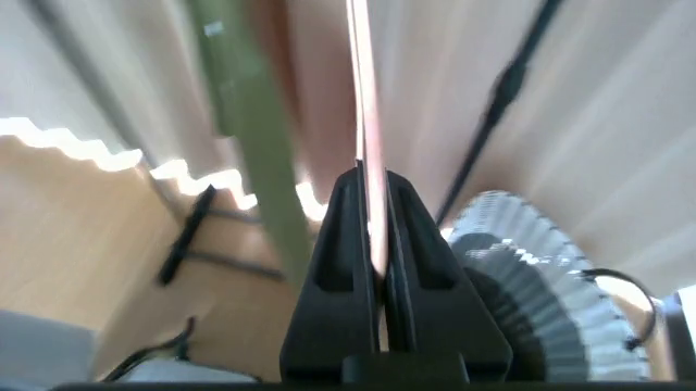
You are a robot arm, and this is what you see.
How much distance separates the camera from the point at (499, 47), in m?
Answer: 0.617 meters
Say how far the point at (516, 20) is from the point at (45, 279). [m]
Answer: 1.369 meters
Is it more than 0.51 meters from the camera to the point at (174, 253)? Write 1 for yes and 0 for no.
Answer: 1
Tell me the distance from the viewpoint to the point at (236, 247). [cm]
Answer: 111.8 centimeters
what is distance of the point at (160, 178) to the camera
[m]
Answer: 1.202 meters
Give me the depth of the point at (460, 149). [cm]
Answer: 85.7 centimeters
